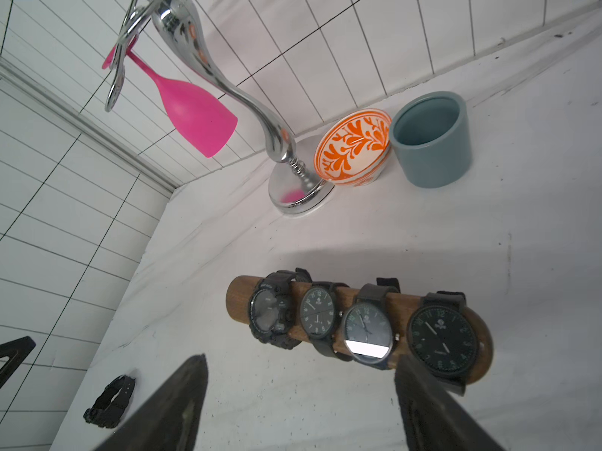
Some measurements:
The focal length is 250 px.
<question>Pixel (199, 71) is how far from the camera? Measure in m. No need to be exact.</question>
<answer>0.32 metres</answer>
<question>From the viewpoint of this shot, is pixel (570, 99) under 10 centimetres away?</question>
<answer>Nope</answer>
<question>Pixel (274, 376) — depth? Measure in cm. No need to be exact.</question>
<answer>32 centimetres</answer>
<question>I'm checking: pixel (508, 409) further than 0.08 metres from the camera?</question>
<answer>Yep</answer>
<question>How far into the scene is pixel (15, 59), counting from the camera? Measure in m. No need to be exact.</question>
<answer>0.58 metres</answer>
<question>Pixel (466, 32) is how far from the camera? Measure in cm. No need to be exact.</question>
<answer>36 centimetres</answer>
